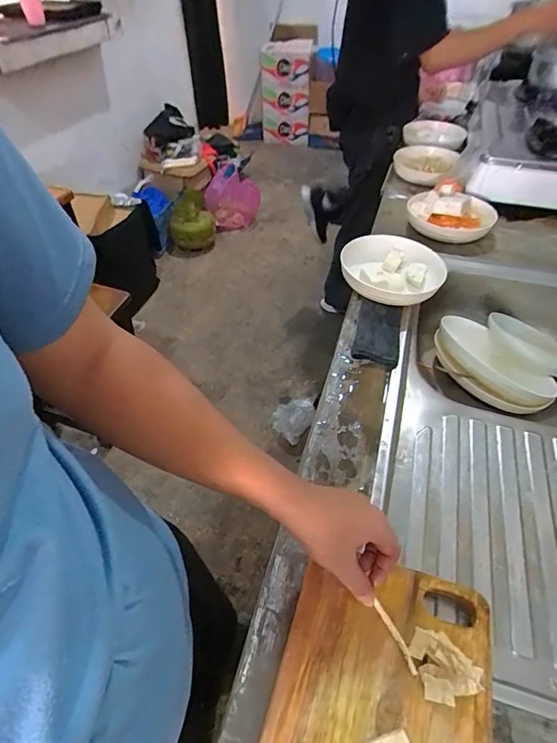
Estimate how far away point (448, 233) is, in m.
0.922
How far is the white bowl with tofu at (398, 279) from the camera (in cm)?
78.7
